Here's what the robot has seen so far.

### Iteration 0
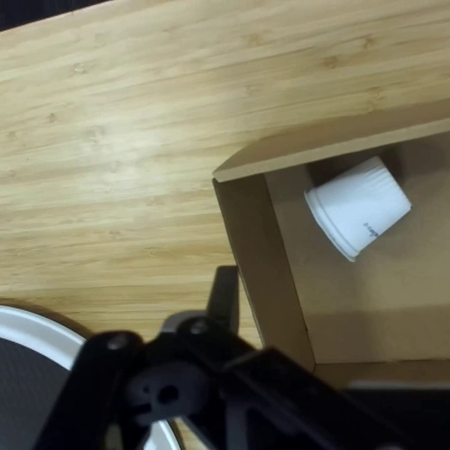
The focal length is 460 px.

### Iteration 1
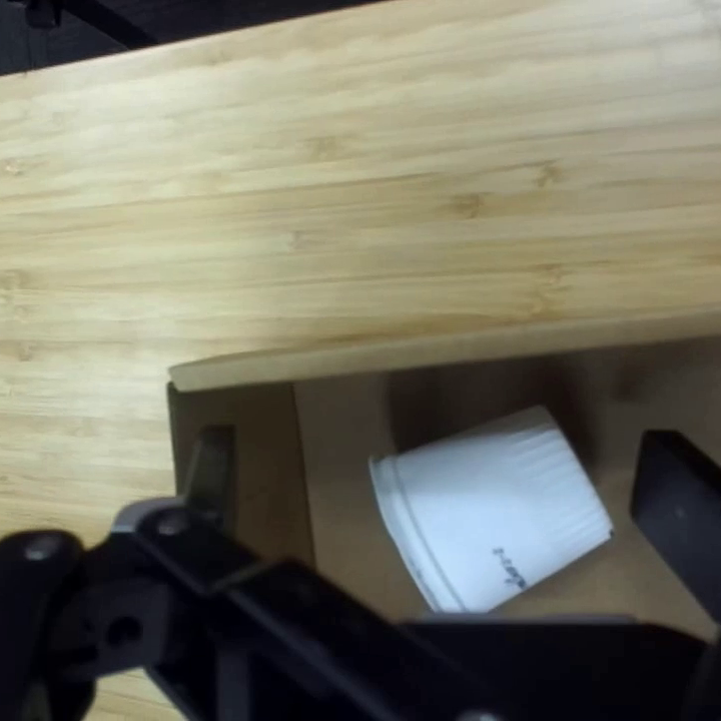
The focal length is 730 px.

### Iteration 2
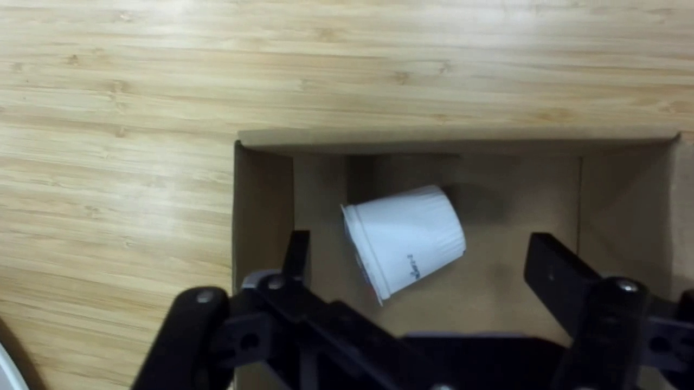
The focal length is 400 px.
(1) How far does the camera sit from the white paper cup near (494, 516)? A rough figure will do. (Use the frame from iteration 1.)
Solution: 17 cm
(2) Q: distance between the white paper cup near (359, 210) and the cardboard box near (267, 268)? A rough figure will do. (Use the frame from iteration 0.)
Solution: 7 cm
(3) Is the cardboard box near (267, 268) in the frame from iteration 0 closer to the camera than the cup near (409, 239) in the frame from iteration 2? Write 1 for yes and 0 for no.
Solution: 0
